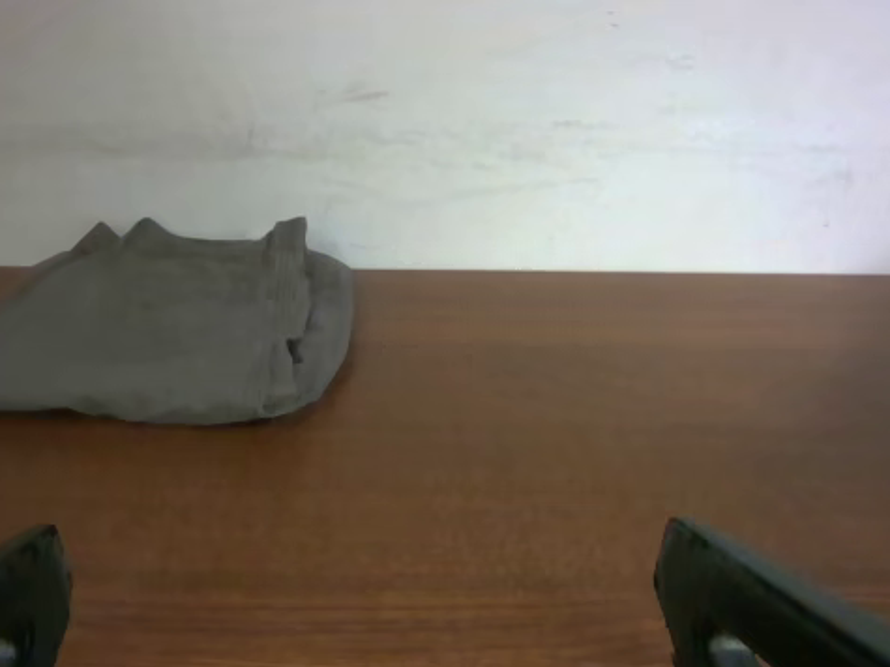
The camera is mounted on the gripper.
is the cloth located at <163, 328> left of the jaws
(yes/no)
yes
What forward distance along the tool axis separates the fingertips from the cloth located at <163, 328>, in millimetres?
354 mm
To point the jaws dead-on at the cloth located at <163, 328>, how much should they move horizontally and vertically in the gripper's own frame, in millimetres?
left: 158 mm, down: 128 mm
